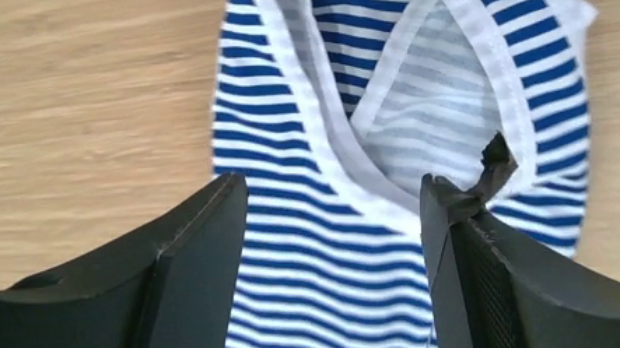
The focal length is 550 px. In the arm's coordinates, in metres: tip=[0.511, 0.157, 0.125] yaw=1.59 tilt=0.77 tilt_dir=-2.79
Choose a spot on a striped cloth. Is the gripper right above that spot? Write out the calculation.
Striped cloth: at (374, 66)
Going straight down, the gripper lands at: (410, 123)
Gap right in the picture ≈ -0.016 m
Gap up in the picture ≈ 0.026 m
Picture right, in the arm's axes = (cos(yaw), sin(yaw)) = (cos(1.59), sin(1.59)) = (-0.019, 1.000)
Picture up, in the arm's axes = (-sin(yaw), cos(yaw)) = (-1.000, -0.019)
Move = gap right * picture right + gap up * picture up = -0.016 * (-0.019, 1.000) + 0.026 * (-1.000, -0.019) = (-0.026, -0.016) m
New position = tip + move = (0.511, 0.157) + (-0.026, -0.016) = (0.485, 0.141) m
Distance to move = sqrt((-0.026)^2 + (-0.016)^2) = 0.031 m
Lined up (within 0.02 m)? 0.031 >= 0.02, so no
